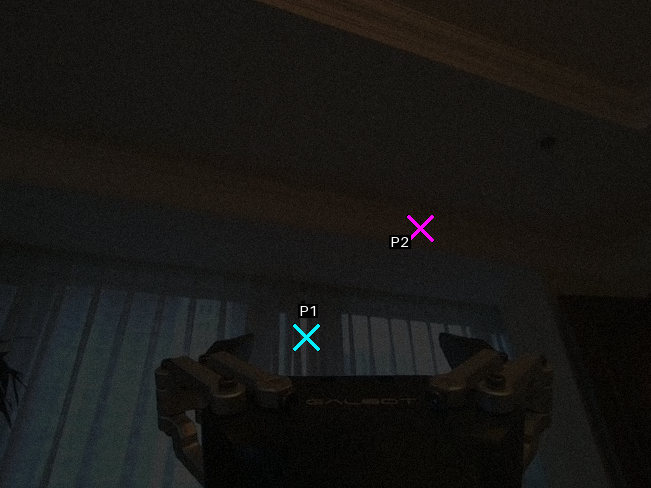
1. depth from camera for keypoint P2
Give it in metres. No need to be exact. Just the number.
2.4
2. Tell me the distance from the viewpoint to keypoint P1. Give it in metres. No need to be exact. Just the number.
2.8
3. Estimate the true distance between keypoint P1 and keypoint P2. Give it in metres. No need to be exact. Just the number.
1.1
